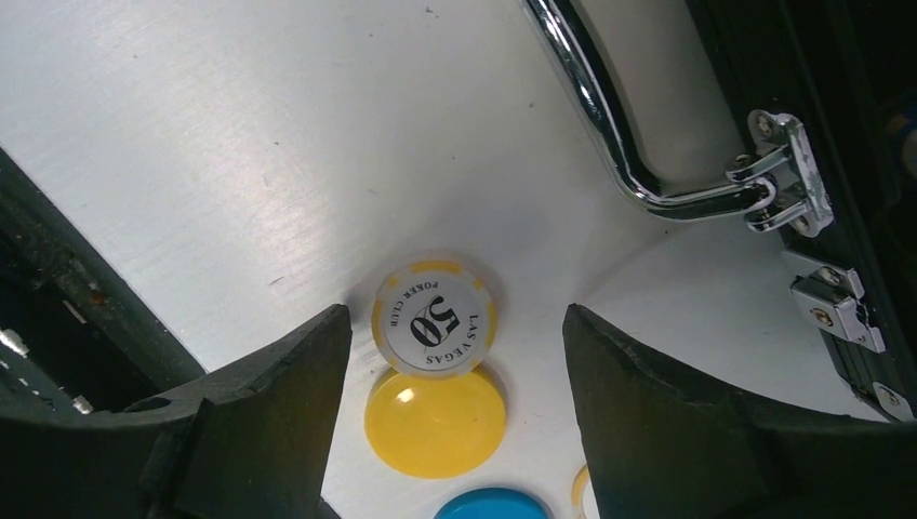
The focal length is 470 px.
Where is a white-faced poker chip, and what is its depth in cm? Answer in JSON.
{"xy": [434, 310], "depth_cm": 15.2}
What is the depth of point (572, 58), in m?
0.120
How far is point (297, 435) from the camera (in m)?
0.098
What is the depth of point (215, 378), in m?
0.086
